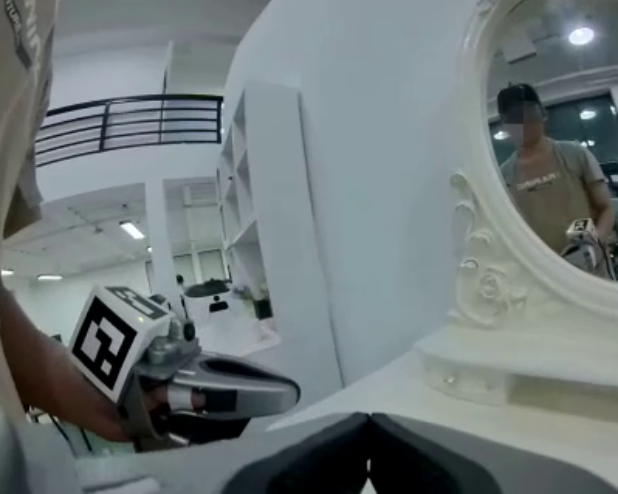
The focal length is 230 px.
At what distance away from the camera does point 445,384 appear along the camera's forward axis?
311 millimetres

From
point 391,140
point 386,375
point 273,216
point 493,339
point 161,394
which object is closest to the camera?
point 161,394

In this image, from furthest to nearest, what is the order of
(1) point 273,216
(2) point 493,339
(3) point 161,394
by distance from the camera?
(1) point 273,216
(2) point 493,339
(3) point 161,394

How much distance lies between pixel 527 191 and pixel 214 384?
20.73 inches

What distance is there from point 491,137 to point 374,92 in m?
0.45

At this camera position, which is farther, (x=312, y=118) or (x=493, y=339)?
(x=312, y=118)

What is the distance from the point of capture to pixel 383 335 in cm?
70.6

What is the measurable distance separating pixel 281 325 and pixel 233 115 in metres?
1.09

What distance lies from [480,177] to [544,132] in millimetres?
155

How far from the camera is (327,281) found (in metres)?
0.99

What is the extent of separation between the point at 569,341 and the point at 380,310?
1.787 ft

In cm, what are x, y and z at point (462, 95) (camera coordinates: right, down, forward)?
(27.9, -32.2, 37.7)

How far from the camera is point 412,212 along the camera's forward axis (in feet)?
1.93

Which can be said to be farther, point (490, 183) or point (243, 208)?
point (243, 208)

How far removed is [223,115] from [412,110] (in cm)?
309.6

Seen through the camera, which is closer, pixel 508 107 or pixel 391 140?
pixel 508 107

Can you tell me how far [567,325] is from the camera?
8.53 inches

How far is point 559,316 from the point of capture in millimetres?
231

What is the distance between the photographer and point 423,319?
55.7 cm

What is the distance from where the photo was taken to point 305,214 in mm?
1024

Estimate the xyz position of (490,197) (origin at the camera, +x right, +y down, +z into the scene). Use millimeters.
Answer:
(311, -104, 340)

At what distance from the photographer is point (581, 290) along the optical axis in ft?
0.65

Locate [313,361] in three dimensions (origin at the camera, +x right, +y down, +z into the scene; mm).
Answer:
(4, 488, 937)
